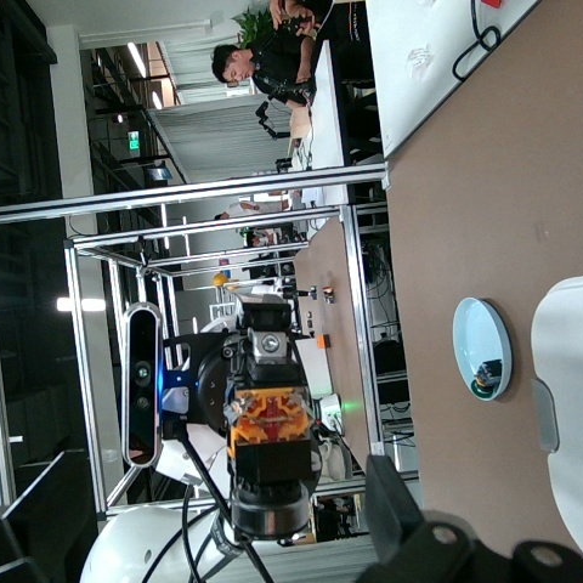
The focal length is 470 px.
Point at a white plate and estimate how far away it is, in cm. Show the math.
Position in the image: (481, 340)
Edges: (482, 300), (482, 400)
Span in pixels = 400 - 300 = 100 px
True span: about 17.9 cm
Depth = focal length * true span / span in pixels = 470 * 17.9 / 100 = 84.1 cm
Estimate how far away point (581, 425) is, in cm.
37.3
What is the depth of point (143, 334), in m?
0.32
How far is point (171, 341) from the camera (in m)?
0.34
